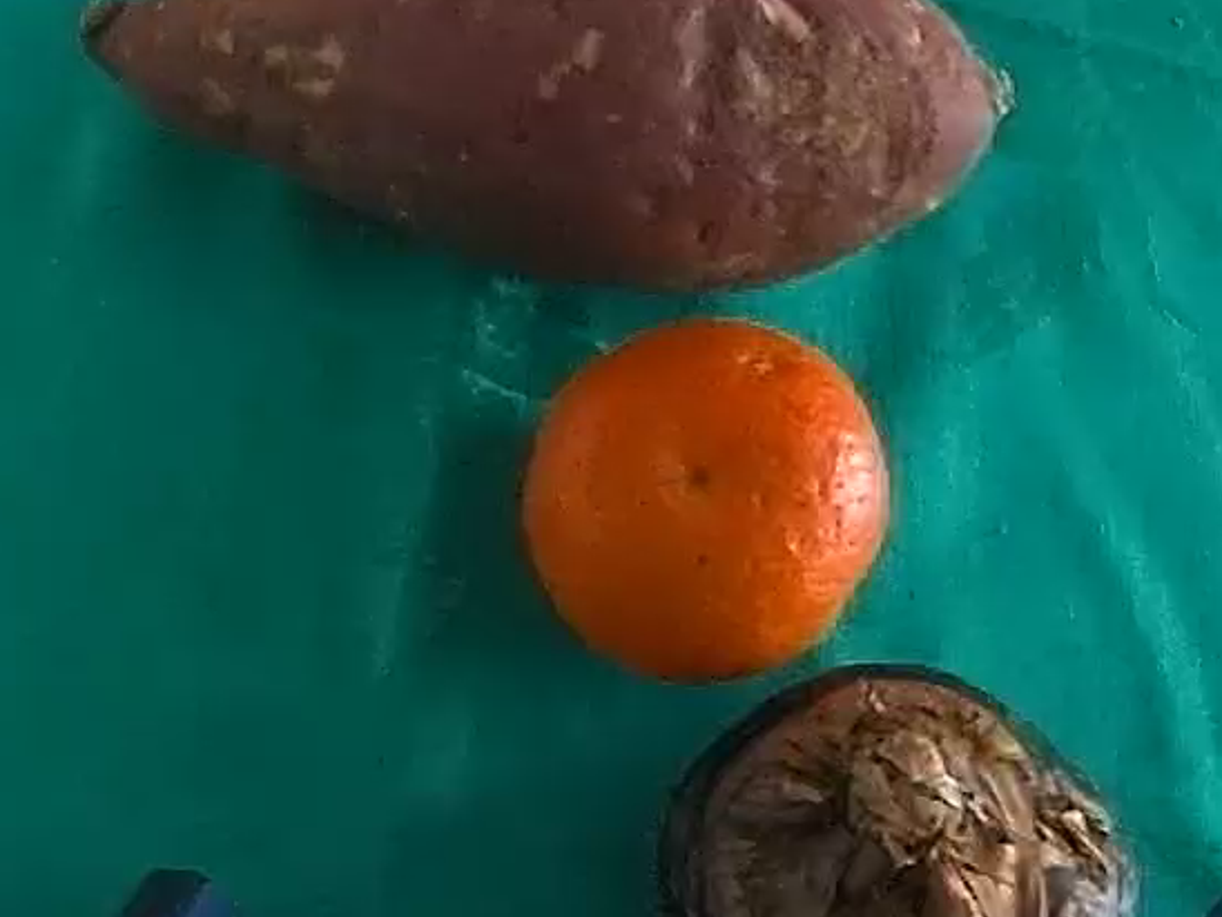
> what move in the camera's directions, left/right, up/down and forward/back, gets the dark wrinkled fruit at <897, 891> to where the large reddish-brown sweet potato at <661, 94> is? Measure in cm.
left: 1.9cm, up: 6.8cm, forward: 1.4cm
> To get the dark wrinkled fruit at <897, 891> over to the rough orange-brown fruit at <710, 478>, would it have to go right or left in the image?
left
> If the robot picked up the large reddish-brown sweet potato and carried it over to the rough orange-brown fruit at <710, 478>, would it move up or down in the image?
down
> Is the rough orange-brown fruit at <710, 478> narrow enough relative to a 6cm gripper opening? (Y/N)
Y
